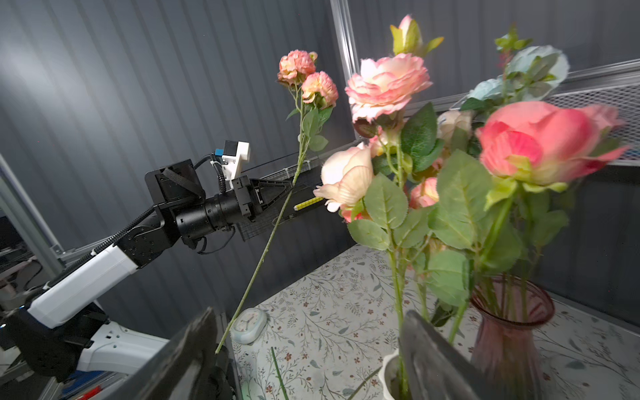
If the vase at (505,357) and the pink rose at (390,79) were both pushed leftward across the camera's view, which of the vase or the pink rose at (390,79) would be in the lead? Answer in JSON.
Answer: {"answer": "the pink rose"}
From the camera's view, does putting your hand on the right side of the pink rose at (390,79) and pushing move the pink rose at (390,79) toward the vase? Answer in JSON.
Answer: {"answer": "no"}
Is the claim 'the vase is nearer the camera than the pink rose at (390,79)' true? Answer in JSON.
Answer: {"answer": "no"}
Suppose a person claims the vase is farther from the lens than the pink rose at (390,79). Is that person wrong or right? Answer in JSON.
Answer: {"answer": "right"}
